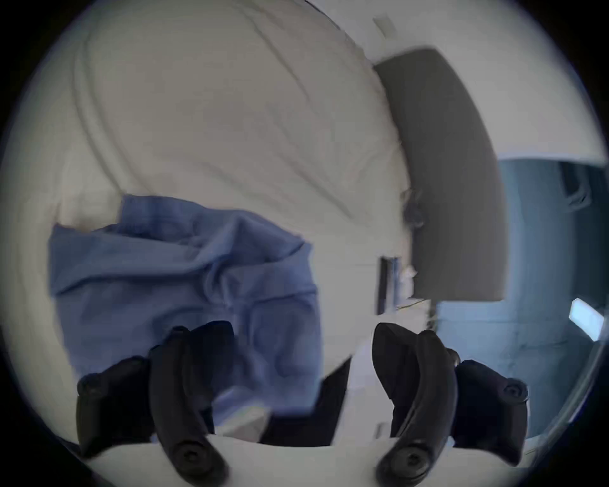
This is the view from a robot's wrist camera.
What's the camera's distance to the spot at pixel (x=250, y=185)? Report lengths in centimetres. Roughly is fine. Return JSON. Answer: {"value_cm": 13}
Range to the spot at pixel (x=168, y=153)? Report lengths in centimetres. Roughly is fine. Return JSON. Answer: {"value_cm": 11}
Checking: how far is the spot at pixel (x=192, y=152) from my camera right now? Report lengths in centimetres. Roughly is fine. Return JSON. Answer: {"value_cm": 11}
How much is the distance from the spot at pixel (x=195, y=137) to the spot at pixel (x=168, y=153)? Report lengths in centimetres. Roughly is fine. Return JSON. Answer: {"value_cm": 3}
